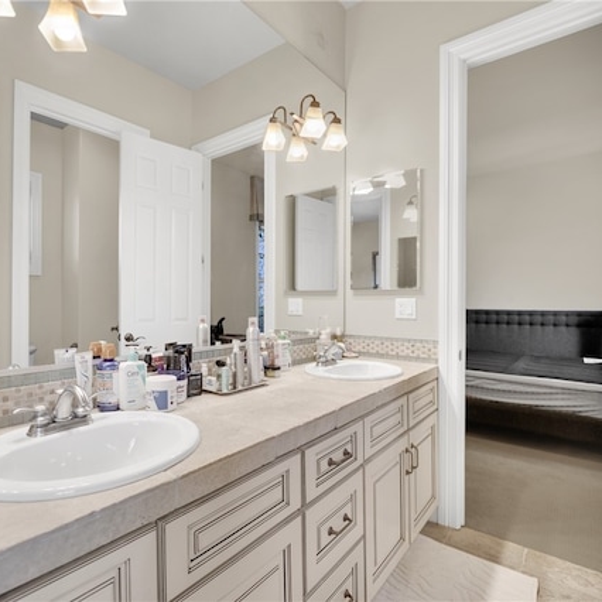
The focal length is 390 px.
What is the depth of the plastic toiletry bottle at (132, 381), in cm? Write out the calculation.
Edge pixels: (132, 345), (132, 410)
Real size ≈ 18.6 cm
Size in pixels = 410 − 345 = 65 px
Depth = focal length × real size ÷ size in pixels = 390 × 18.6 ÷ 65 = 111.6 cm
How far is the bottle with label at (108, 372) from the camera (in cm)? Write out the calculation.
Edge pixels: (106, 342), (106, 411)
Real size ≈ 19.4 cm
Size in pixels = 411 − 342 = 69 px
Depth = focal length × real size ÷ size in pixels = 390 × 19.4 ÷ 69 = 109.7 cm
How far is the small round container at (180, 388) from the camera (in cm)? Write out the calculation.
Edge pixels: (165, 370), (183, 402)
Real size ≈ 11.7 cm
Size in pixels = √((183 − 165)² + (402 − 370)²) = 37 px
Depth = focal length × real size ÷ size in pixels = 390 × 11.7 ÷ 37 = 123.3 cm
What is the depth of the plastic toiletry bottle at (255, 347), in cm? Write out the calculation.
Edge pixels: (251, 317), (256, 385)
Real size ≈ 26.6 cm
Size in pixels = √((256 − 251)² + (385 − 317)²) = 68 px
Depth = focal length × real size ÷ size in pixels = 390 × 26.6 ÷ 68 = 152.6 cm
